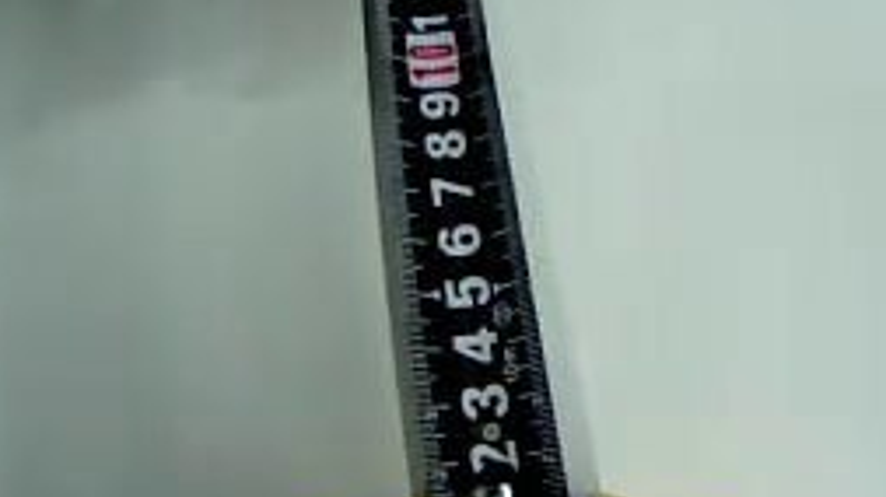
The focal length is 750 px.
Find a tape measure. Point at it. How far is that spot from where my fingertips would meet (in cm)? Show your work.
Where the fingertips would meet: pixel (511, 495), depth ≈ 12.5 cm
Tape measure: pixel (464, 302), depth ≈ 12.7 cm
Forward = object depth - fingertip depth = 12.7 - 12.5 = 0.2 cm
Right of the fingertips ≈ -0.8 cm
Down from the fingertips ≈ -3.6 cm
Distance = sqrt(forward^2 + right^2 + down^2) = sqrt(0.2^2 + (-0.8)^2 + (-3.6)^2) = 3.7 cm
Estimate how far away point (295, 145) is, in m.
0.158
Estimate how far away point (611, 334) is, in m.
0.138
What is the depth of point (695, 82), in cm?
16.1
